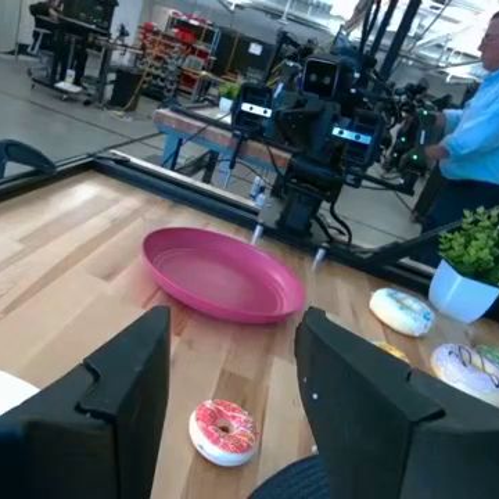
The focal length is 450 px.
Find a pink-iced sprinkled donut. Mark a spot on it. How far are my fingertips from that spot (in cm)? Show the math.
Where the fingertips would meet: pixel (241, 332), depth ≈ 11.0 cm
Pink-iced sprinkled donut: pixel (222, 430), depth ≈ 31.1 cm
Forward = object depth − fingertip depth = 31.1 − 11.0 = 20.1 cm
Right of the fingertips ≈ 0.6 cm
Down from the fingertips ≈ 10.4 cm
Straight-line distance = √(forward² + right² + down²) = √(20.1² + 0.6² + 10.4²) = 22.6 cm
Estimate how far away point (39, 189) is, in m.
0.653
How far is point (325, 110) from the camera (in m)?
0.549
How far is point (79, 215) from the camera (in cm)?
60.7
